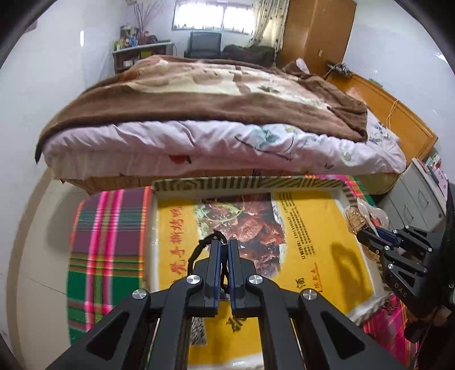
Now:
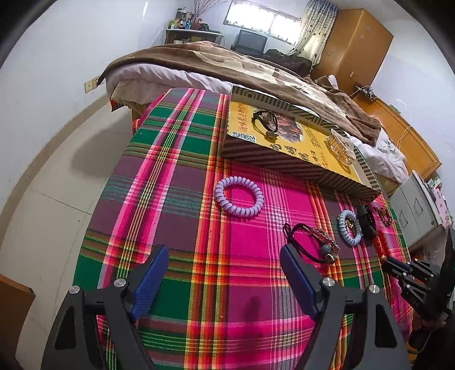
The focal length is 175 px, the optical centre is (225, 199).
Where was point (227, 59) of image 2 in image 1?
[173, 79]
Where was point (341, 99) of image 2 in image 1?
[316, 84]
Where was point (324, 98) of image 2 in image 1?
[298, 89]
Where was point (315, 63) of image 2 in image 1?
[278, 48]
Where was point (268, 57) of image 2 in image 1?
[226, 55]
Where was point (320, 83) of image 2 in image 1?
[288, 70]
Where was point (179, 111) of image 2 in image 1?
[92, 277]
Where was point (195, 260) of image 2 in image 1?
out of view
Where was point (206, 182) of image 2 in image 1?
out of view
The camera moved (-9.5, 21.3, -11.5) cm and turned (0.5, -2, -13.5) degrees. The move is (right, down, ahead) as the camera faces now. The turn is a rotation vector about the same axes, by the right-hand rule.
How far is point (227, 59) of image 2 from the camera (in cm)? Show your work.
Match in image 1: (173, 79)
Lens distortion: too large to triangulate
Depth ≈ 76.6 cm
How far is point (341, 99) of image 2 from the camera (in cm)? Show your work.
Match in image 1: (316, 84)
Lens distortion: too large to triangulate
Depth ≈ 125.0 cm
